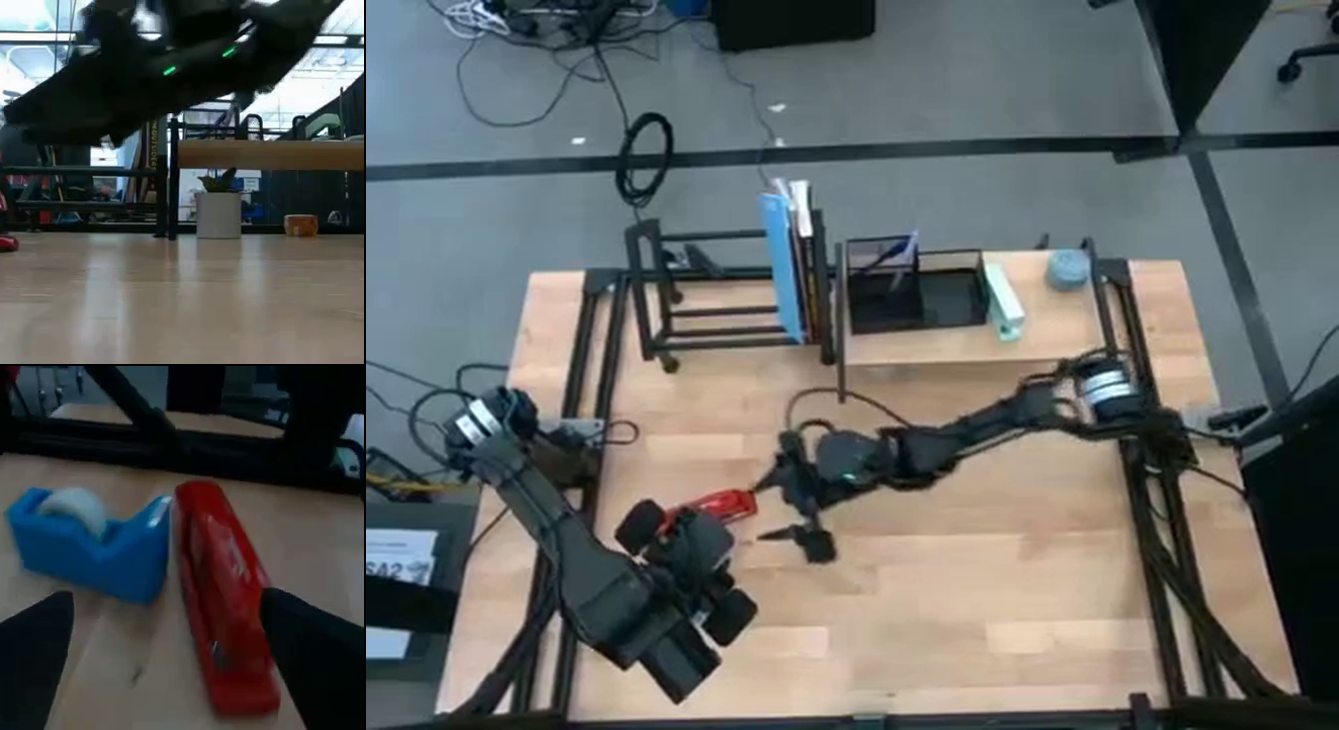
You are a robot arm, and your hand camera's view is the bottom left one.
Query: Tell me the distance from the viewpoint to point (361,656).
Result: 7.1 centimetres.
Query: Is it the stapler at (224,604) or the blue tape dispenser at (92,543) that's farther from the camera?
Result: The blue tape dispenser.
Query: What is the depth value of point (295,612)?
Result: 9.2 centimetres.
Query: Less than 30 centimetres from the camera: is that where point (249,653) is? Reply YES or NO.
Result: YES.
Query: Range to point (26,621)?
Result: 7.6 centimetres.
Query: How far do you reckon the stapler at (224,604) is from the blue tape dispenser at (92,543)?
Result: 9.9 centimetres.
